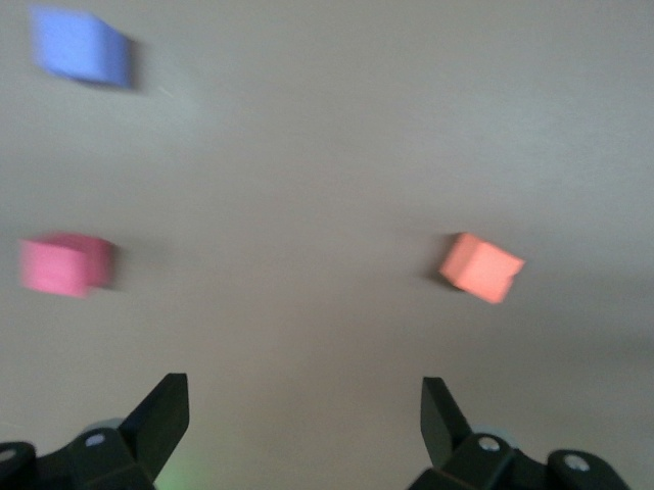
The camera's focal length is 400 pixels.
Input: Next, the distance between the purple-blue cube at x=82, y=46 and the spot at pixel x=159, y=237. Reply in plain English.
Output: It comes to 0.23 m.
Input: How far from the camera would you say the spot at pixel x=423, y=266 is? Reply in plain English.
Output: Roughly 0.54 m from the viewpoint.
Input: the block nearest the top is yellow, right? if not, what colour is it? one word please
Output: blue
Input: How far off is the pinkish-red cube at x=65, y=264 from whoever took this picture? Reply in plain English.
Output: Estimated at 0.46 m.
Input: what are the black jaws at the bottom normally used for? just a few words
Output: gripping and picking things up
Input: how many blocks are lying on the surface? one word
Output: three
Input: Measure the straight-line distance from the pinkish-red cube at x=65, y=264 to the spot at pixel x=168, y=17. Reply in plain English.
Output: They're about 0.31 m apart.
